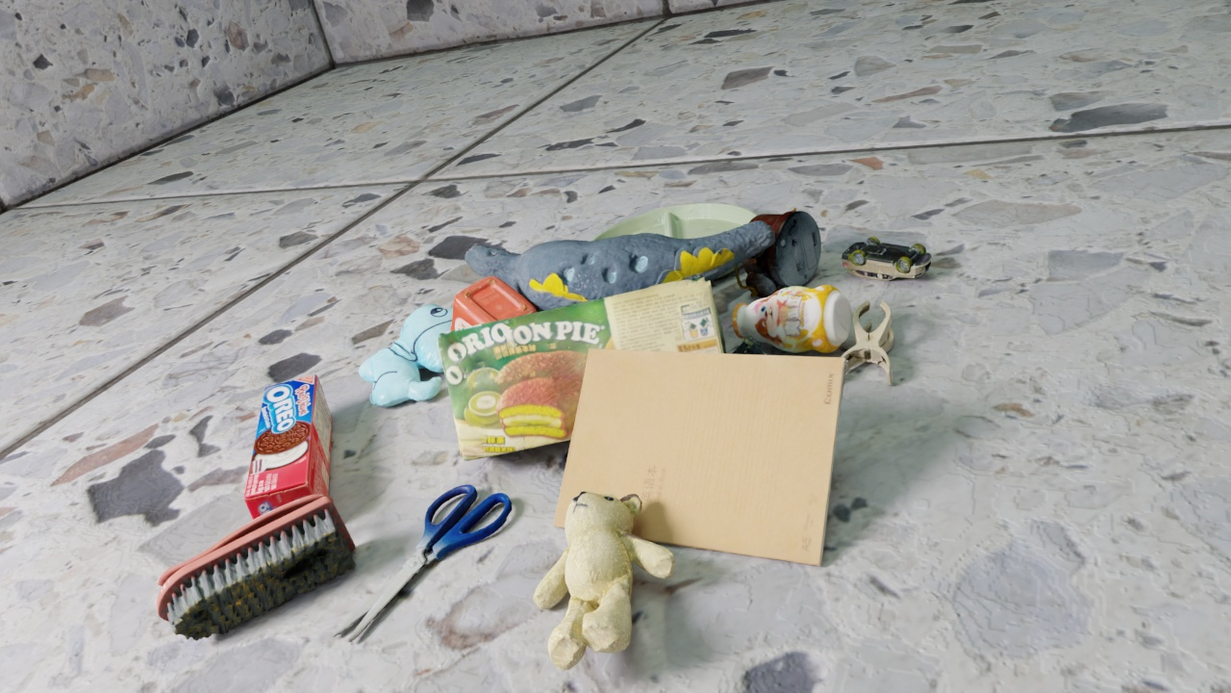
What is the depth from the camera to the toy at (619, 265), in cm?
92.0
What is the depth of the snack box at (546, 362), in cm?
77.1
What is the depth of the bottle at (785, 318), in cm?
83.8
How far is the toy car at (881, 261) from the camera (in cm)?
92.8
